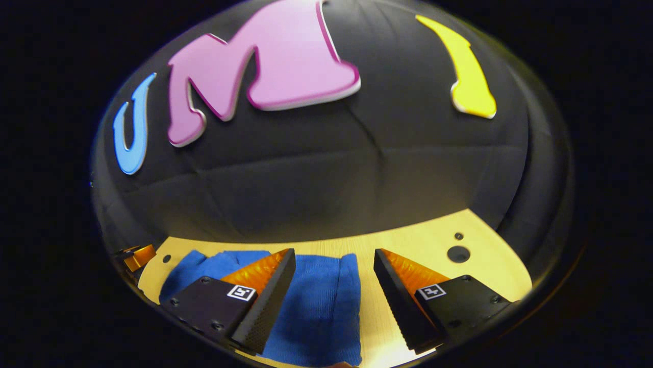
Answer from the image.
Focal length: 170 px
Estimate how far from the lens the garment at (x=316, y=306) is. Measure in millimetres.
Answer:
196
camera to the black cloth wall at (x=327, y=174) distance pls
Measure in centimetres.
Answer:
26.8
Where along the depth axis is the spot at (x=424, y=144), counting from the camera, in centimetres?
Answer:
24.1
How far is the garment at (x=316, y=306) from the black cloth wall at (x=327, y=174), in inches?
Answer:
9.9
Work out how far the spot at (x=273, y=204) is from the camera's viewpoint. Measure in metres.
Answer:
0.303
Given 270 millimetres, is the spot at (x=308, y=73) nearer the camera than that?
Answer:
yes
